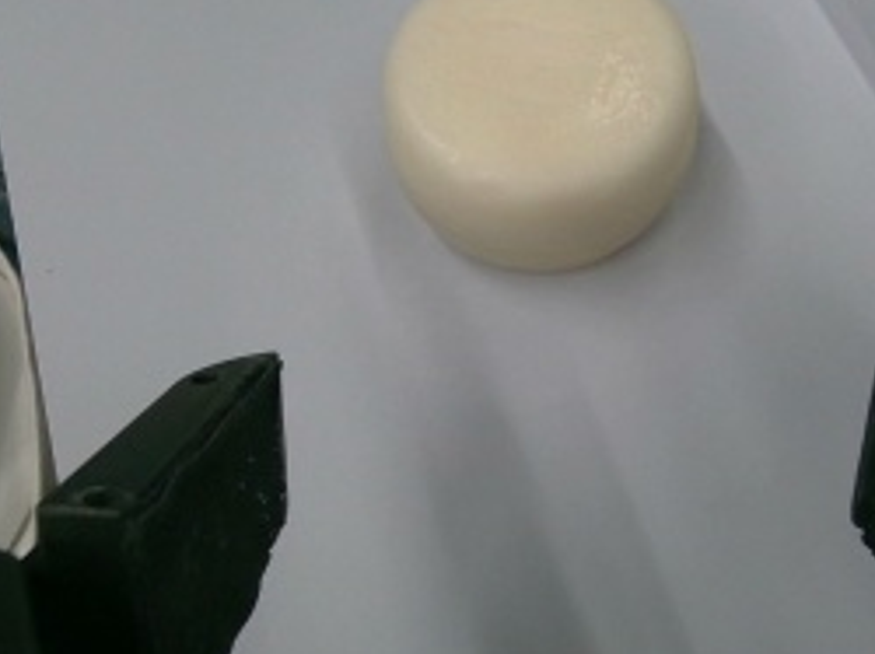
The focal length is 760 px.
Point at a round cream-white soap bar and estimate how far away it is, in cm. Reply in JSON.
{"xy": [540, 82], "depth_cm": 14.3}
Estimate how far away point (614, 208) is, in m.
0.149
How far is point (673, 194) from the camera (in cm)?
16.0
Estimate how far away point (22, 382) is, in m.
0.268
